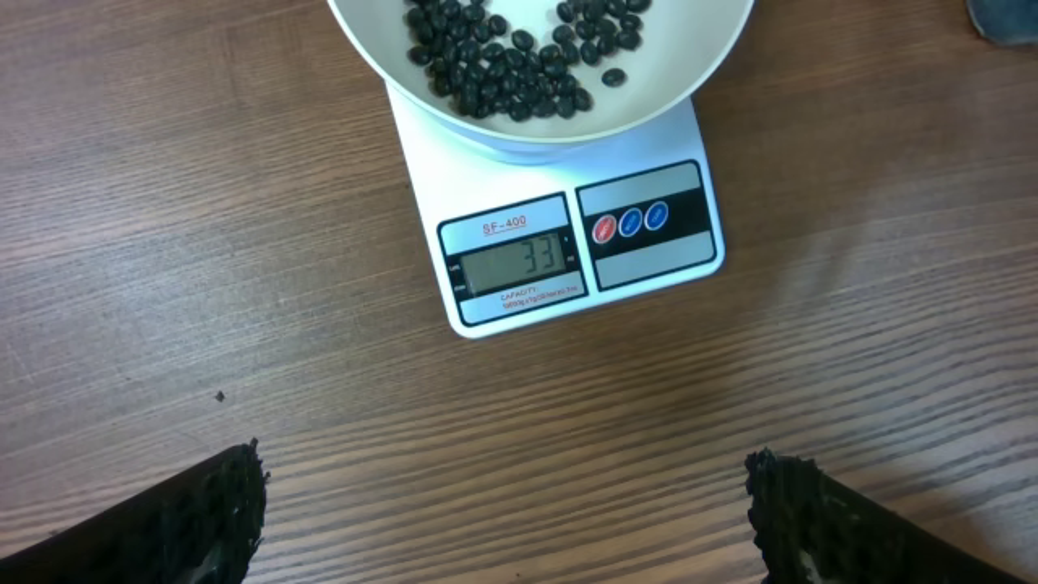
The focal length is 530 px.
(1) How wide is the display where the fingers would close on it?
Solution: 0.8 inches.
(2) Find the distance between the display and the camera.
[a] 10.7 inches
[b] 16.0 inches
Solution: [a] 10.7 inches
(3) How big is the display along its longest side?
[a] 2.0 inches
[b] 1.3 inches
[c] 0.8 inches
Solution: [a] 2.0 inches
